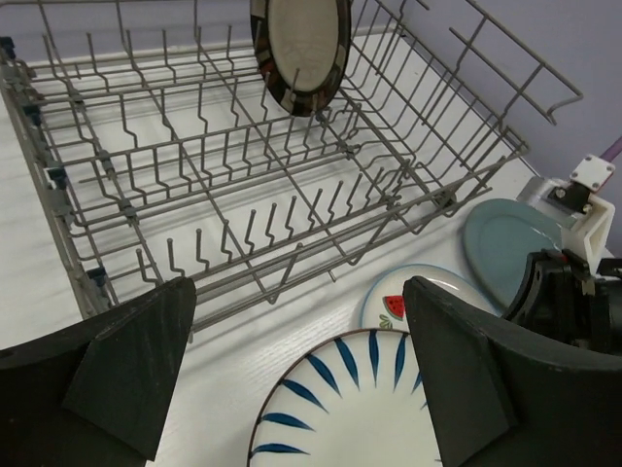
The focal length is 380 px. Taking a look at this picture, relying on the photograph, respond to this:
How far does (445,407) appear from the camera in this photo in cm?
10.5

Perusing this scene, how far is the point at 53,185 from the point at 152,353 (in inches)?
11.50

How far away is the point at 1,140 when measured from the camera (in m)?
0.44

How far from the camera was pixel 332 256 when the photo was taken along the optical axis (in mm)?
491

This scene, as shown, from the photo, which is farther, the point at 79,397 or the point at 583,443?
the point at 79,397

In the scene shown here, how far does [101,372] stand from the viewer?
0.278 ft

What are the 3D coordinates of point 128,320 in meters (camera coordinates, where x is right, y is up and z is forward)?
(-0.048, -0.021, 0.097)

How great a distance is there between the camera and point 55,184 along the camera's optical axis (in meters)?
0.32

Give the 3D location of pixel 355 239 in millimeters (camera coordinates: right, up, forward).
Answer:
(56, -1, 513)

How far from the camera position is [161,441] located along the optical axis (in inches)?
13.22

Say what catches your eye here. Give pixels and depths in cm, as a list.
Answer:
- dark plate (300, 50): 50.5 cm

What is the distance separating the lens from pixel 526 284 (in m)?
0.29

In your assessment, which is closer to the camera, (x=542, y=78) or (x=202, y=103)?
(x=202, y=103)

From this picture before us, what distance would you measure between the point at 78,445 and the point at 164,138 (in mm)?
480

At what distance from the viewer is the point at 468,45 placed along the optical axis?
461mm

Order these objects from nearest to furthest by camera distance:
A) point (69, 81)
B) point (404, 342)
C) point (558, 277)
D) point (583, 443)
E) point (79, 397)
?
point (583, 443), point (79, 397), point (558, 277), point (404, 342), point (69, 81)

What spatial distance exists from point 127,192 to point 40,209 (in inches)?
3.57
